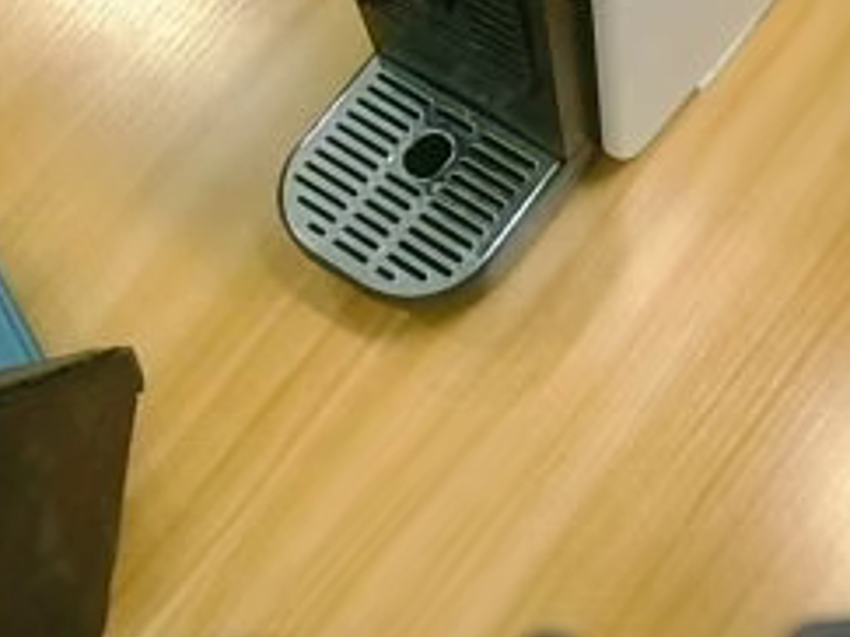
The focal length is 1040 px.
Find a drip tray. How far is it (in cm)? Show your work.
Position in the image: (407, 190)
Opposite edges: (353, 282), (463, 103)
Span in the image = sqrt((463 - 353)^2 + (282 - 103)^2) = 210 px
Actual span ≈ 7.5 cm
Distance = focal length * actual span / span in the image = 1040 * 7.5 / 210 = 37.1 cm
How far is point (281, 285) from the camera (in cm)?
37.6
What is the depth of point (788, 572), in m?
0.328
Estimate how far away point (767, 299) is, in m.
0.357
